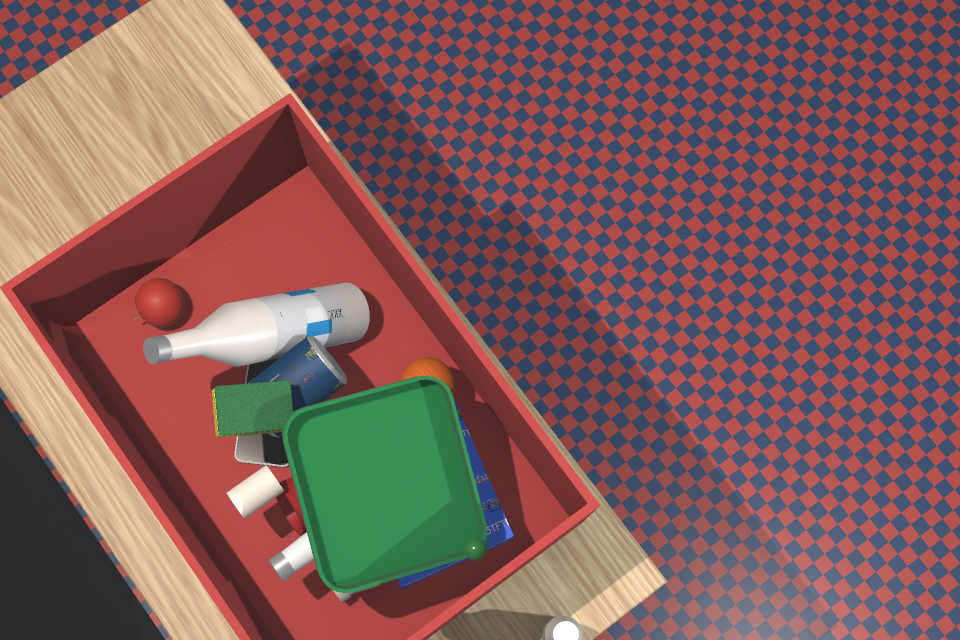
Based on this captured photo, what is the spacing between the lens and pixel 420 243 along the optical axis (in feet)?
9.07

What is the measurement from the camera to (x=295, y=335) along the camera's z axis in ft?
5.41

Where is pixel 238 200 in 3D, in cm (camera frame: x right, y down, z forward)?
(-31.1, -15.4, 178.2)

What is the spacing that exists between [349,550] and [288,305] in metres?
0.30

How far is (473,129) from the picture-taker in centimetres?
282.3

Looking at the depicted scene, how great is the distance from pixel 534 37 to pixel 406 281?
4.304 ft

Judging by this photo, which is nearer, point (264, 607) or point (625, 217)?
point (264, 607)

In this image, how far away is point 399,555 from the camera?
62.78 inches

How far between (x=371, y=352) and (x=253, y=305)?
0.21m

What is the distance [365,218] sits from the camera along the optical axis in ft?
5.45

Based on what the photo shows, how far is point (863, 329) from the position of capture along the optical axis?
2739 millimetres

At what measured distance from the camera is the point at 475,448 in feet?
5.57

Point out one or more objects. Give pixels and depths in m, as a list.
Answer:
- cylinder (255, 492): 1.593 m
- tray (383, 482): 1.595 m

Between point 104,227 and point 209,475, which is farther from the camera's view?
point 209,475

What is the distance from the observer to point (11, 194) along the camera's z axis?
182.3 cm

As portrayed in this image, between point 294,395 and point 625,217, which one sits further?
point 625,217

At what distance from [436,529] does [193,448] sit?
352 millimetres

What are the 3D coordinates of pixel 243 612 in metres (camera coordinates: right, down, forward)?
(-0.270, 0.334, 1.576)
